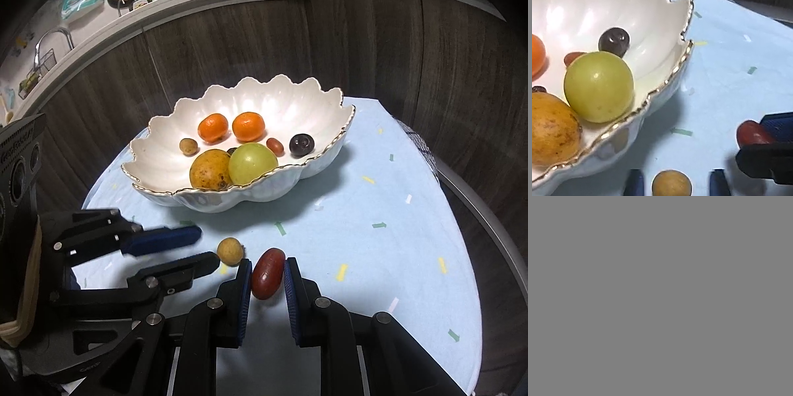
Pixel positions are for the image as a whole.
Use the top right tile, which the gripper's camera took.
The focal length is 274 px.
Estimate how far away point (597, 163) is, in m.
0.124
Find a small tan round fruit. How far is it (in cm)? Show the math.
Location: (672, 189)
Opposite edges: (651, 190), (692, 190)
Span in pixels = 692 - 651 = 41 px
Actual span ≈ 2.3 cm
Distance from the camera = focal length * actual span / span in pixels = 274 * 2.3 / 41 = 15.4 cm
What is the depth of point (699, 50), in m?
0.258
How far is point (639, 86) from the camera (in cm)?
20.3
